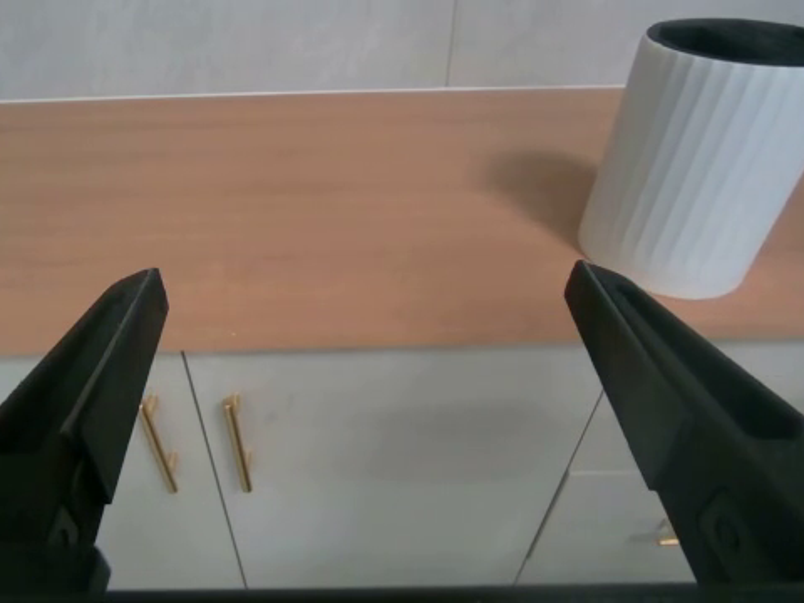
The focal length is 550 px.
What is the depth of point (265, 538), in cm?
69.8
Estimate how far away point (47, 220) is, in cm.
57.7
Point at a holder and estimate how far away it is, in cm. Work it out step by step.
Position in the image: (716, 151)
Edges: (624, 99), (792, 188)
Size in pixels = sqrt((792 - 624)^2 + (188 - 99)^2) = 190 px
Actual size ≈ 14.0 cm
Distance from the camera = focal length * actual size / size in pixels = 550 * 14.0 / 190 = 40.5 cm
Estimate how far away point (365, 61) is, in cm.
86.8
